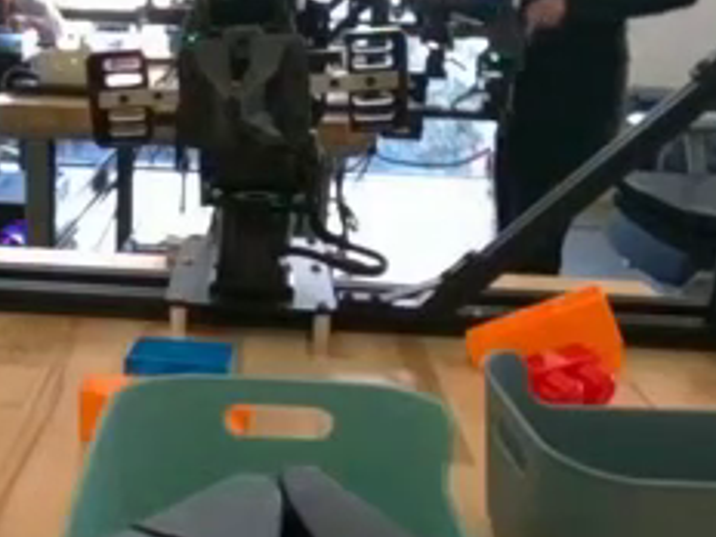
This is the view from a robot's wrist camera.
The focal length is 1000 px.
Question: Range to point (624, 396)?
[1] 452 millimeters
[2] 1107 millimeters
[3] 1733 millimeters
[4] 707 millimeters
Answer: 4

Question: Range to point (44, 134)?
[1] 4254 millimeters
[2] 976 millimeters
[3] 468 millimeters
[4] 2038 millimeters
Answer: 4

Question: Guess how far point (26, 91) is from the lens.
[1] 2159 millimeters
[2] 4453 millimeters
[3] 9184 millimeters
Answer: 1

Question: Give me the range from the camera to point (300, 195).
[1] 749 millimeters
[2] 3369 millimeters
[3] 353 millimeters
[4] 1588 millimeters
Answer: 1

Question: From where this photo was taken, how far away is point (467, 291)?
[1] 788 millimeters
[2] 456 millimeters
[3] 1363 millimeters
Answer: 1

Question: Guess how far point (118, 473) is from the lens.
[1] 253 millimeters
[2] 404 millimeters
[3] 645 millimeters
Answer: 2

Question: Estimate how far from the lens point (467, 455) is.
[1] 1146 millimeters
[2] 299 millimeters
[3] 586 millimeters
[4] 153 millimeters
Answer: 3

